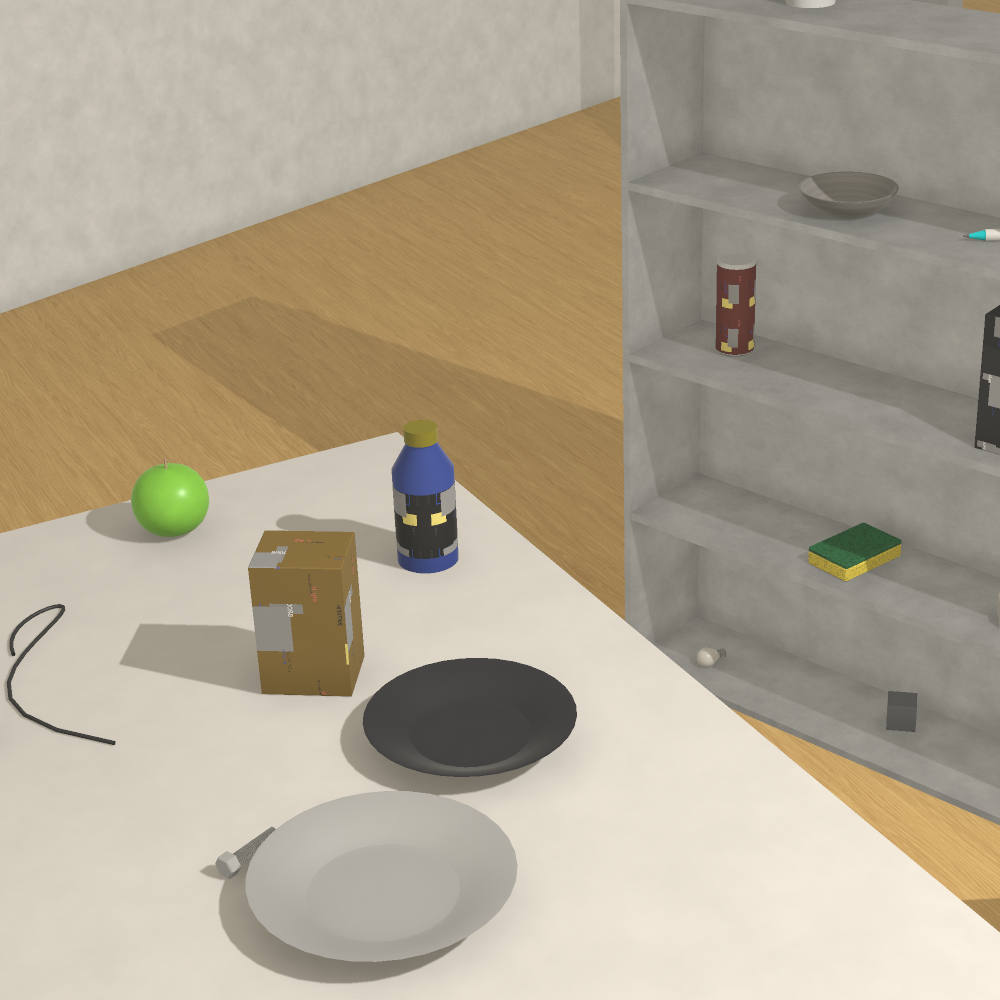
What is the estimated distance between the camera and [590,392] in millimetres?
3834

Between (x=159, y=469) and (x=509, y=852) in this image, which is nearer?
(x=509, y=852)

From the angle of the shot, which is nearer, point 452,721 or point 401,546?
point 452,721

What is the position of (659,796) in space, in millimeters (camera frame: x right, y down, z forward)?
(118, 219, 1436)

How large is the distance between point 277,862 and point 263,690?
9.59 inches

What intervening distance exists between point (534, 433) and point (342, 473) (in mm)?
1754

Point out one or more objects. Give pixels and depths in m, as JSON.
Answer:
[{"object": "plate", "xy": [469, 717], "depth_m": 1.532}]

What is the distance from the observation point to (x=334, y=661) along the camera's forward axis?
155.8 centimetres

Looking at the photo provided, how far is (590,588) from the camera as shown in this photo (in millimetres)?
3143

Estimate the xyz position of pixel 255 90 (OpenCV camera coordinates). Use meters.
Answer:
(-0.591, -0.990, 4.695)

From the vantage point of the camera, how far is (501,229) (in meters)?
4.715

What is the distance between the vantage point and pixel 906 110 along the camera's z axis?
244.5 cm

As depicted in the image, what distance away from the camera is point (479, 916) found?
4.247 feet

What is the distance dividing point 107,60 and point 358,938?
133.96 inches

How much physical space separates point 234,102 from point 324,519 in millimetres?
3008

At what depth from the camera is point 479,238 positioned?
4663 mm

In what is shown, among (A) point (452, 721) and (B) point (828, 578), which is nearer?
(A) point (452, 721)

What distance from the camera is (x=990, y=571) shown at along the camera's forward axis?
8.577 ft
